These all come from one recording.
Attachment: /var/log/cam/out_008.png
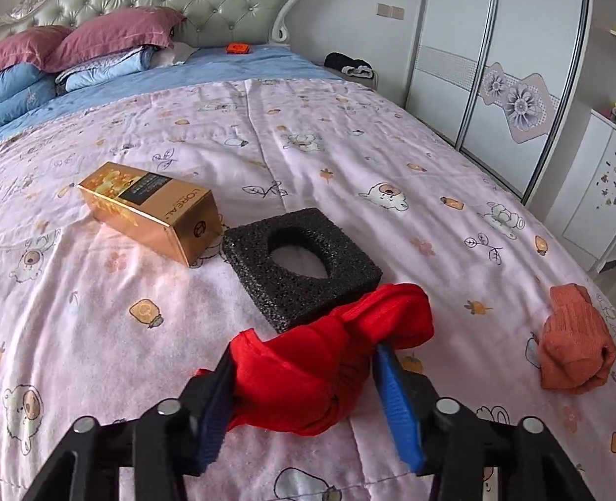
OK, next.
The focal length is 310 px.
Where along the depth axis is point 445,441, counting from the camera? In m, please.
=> 0.061
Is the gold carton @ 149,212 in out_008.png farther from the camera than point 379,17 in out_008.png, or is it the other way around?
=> point 379,17 in out_008.png
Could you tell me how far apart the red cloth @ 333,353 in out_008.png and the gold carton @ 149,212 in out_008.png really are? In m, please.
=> 0.129
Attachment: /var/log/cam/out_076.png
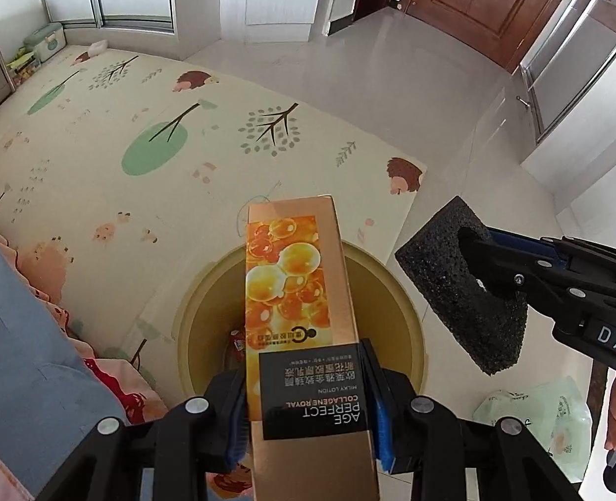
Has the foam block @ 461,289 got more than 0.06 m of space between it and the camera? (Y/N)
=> Y
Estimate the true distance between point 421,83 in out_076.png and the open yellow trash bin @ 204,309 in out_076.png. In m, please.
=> 1.257
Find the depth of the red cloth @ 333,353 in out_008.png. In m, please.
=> 0.098
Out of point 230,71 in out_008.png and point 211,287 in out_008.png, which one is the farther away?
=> point 230,71 in out_008.png
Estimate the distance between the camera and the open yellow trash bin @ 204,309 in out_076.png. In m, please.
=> 0.336
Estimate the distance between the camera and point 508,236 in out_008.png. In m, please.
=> 0.232
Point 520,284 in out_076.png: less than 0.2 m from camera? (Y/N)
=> Y
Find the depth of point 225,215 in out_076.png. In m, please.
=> 0.668
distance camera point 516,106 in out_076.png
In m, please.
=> 1.273
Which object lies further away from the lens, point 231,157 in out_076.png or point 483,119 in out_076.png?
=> point 483,119 in out_076.png
